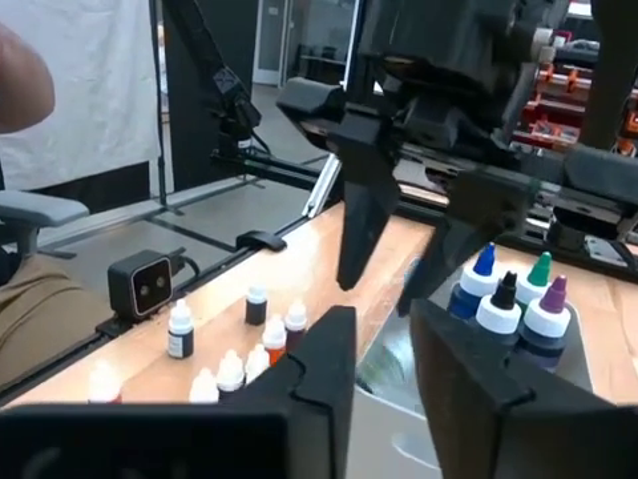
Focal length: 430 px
Input: To centre the purple-tipped bottle at [545, 325], which direction would be productive to pan, right or left?
Output: right
Input: Counting pixel columns from the left edge, does the black-tipped bottle at [497, 313] come before the middle column?
Output: no
Input: If a robot asked for the leftmost of the small orange bottle at [274, 338] and the purple-tipped bottle at [545, 325] picked the small orange bottle at [274, 338], did it make a mistake?
Output: no
Input: Rotate this picture by 180°. Which side is the black-tipped bottle at [497, 313] on relative to the small orange bottle at [274, 338], right or left?
Output: left
